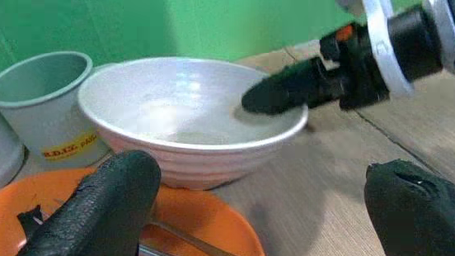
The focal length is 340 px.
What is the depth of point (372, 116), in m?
0.326
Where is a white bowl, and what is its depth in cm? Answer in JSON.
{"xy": [173, 108], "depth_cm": 31.1}
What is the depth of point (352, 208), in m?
0.255
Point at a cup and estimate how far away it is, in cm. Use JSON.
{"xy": [39, 120], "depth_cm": 25.5}
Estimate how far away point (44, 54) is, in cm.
30.5
